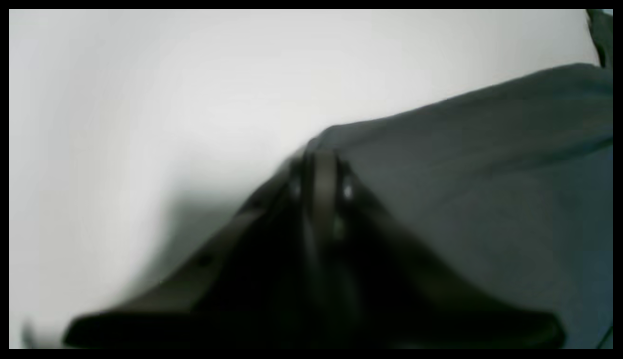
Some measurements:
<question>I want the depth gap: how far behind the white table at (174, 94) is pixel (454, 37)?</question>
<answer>5.4cm</answer>
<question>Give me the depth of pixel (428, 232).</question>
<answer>15.7cm</answer>
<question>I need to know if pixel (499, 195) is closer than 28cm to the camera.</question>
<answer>yes</answer>
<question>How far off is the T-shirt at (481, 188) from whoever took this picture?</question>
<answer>16.6cm</answer>
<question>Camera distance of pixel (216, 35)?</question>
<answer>16.5cm</answer>
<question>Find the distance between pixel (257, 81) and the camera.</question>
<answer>17.0cm</answer>
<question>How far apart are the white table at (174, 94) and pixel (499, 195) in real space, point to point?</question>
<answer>21.7cm</answer>
